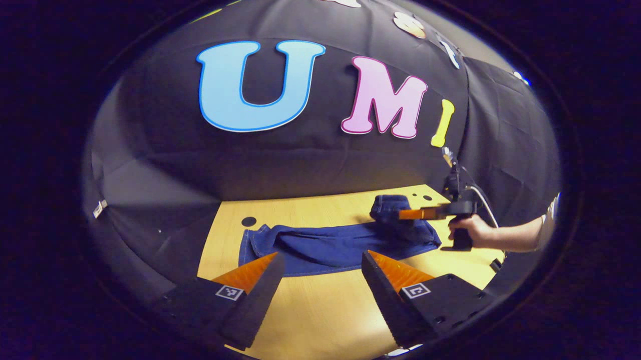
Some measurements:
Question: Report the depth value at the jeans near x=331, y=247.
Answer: 46.4 cm

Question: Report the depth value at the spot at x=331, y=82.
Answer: 34.8 cm

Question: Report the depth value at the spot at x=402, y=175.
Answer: 70.6 cm

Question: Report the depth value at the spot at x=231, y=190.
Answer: 53.0 cm

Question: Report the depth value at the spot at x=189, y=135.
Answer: 31.3 cm

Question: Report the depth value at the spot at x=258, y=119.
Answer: 35.1 cm

